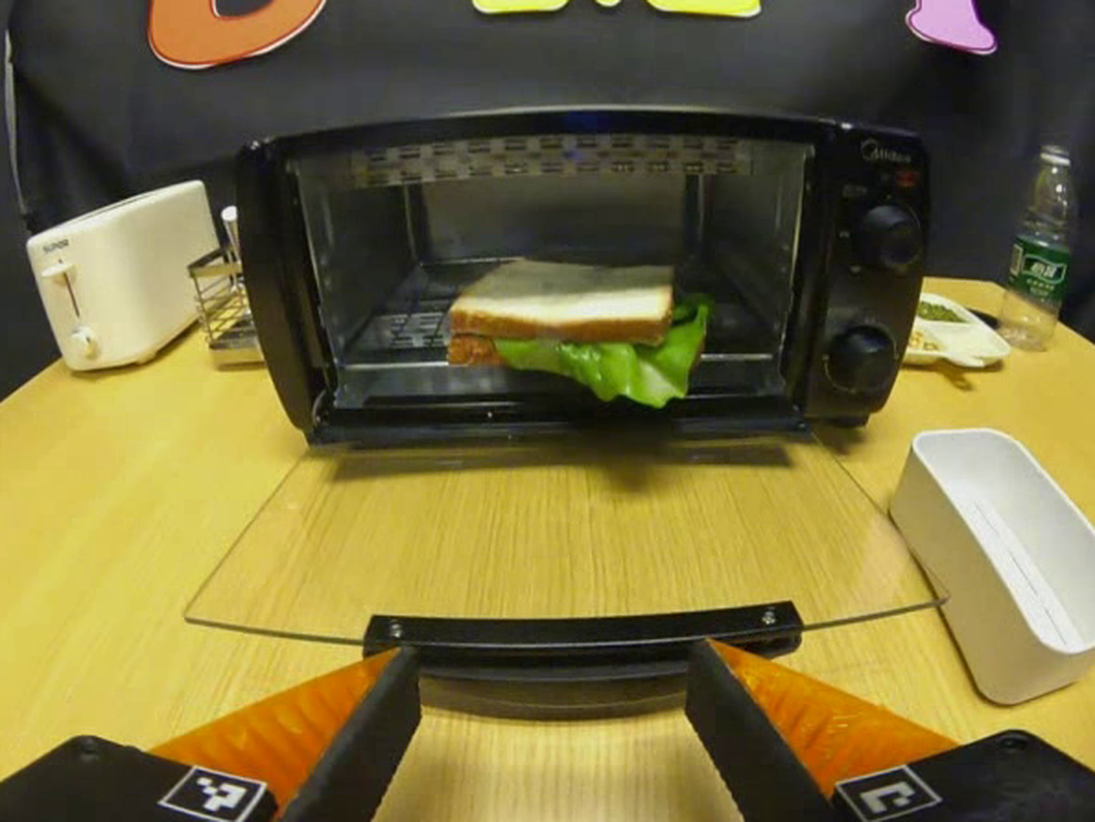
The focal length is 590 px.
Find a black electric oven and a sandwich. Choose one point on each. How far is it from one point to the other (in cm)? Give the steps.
Black electric oven: pixel (767, 199), depth ≈ 28.3 cm
Sandwich: pixel (572, 319), depth ≈ 26.6 cm
Difference across the image ≈ 13.3 cm
Depth difference = 28.3 - 26.6 = 1.7 cm
Distance = sqrt(difference across the image^2 + depth difference^2) = sqrt(13.3^2 + 1.7^2) = 13.4 cm
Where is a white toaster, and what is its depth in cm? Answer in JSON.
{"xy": [113, 260], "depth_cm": 37.2}
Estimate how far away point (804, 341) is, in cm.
28.2
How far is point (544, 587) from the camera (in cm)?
24.1
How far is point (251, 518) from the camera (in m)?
0.28
